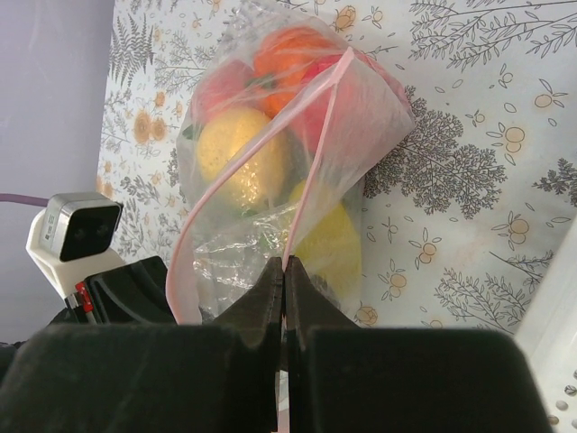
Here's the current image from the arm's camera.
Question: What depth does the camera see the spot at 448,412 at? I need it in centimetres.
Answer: The depth is 2.9 cm.

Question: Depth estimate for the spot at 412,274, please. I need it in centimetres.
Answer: I'd say 27.7 cm.

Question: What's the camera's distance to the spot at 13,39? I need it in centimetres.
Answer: 47.4 cm from the camera.

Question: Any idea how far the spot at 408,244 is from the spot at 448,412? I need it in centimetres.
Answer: roughly 26.1 cm

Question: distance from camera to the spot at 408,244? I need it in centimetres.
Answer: It's about 27.7 cm away.

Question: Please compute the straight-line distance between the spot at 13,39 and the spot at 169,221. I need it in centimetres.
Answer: About 32.5 cm apart.

